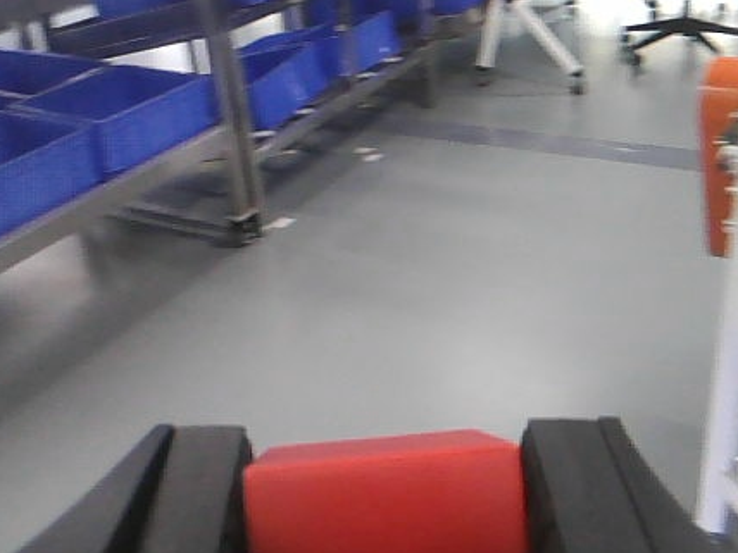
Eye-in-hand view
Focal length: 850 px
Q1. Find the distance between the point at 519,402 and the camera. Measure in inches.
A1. About 73 inches from the camera.

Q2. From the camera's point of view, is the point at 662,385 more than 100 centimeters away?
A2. Yep.

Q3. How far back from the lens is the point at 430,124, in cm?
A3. I'd say 347 centimeters.

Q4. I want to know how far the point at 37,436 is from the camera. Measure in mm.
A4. Roughly 1880 millimeters.

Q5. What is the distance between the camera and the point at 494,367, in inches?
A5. Roughly 78 inches.

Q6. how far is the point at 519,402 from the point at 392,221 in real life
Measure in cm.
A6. Straight line: 100 centimeters.

